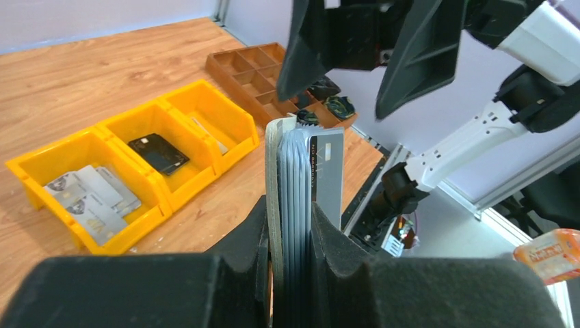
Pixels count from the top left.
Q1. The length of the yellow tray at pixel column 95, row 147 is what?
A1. 0.360 metres

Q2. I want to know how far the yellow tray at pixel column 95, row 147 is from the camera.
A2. 0.467 metres

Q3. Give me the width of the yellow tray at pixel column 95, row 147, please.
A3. 0.193 metres

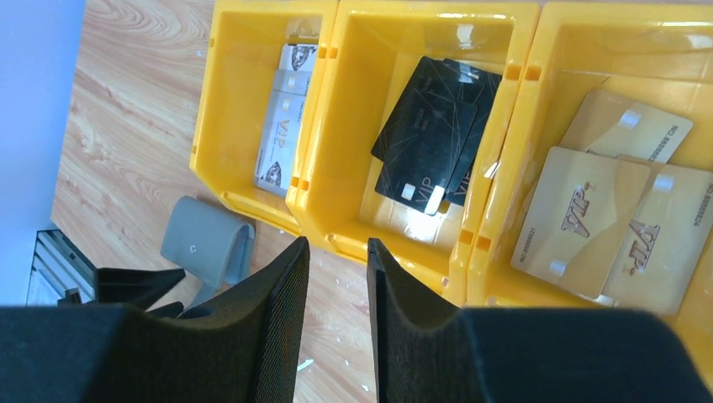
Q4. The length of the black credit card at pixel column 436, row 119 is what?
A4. 0.082 metres

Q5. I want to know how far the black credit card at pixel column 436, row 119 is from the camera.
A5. 0.263 metres

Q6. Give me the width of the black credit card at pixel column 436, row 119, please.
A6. 0.047 metres

